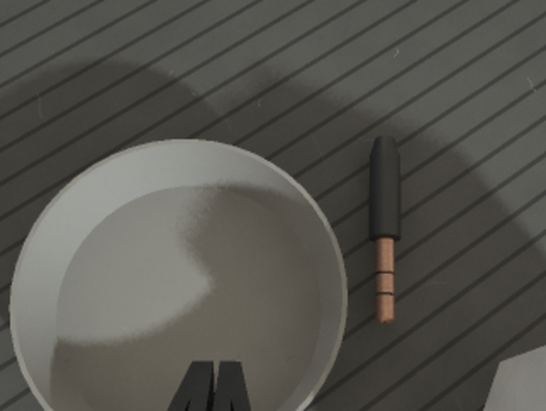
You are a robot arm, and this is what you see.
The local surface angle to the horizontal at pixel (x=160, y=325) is 0°.
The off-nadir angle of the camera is 20°.
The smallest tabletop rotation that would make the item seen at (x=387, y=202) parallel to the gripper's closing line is 88°.
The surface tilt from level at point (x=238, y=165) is 81°.
